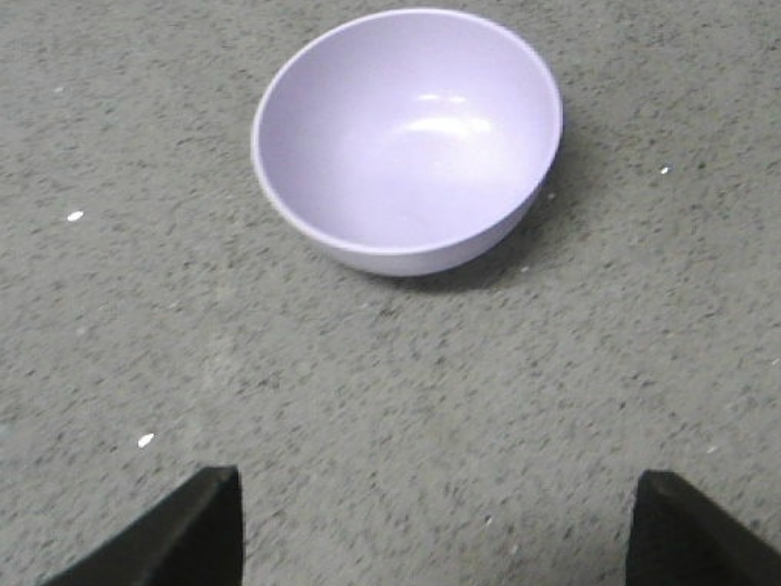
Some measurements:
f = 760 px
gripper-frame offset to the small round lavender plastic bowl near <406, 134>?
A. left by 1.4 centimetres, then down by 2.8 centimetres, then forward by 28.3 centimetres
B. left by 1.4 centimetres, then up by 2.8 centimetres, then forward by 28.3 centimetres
B
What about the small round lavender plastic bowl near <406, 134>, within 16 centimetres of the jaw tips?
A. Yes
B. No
B
